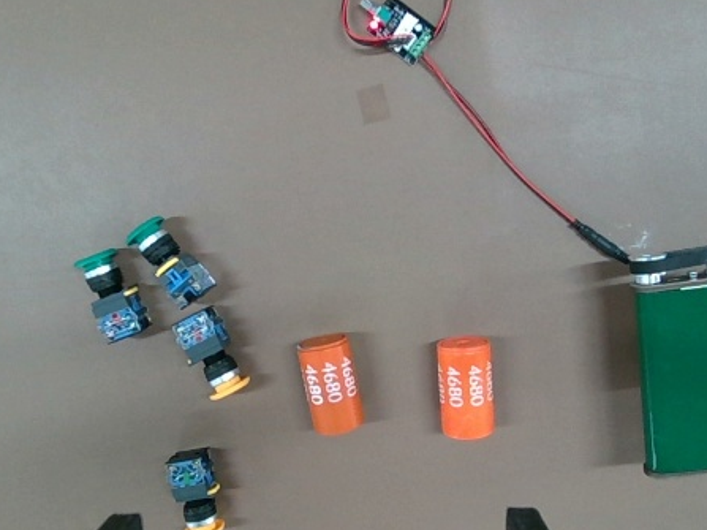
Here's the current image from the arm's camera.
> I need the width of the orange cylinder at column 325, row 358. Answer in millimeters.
About 46 millimeters
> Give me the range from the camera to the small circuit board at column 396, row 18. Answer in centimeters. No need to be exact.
About 50 centimeters
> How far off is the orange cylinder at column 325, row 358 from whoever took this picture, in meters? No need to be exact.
About 0.52 meters
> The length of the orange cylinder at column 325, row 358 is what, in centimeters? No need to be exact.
About 9 centimeters
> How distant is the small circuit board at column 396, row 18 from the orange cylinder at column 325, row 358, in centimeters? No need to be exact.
About 29 centimeters
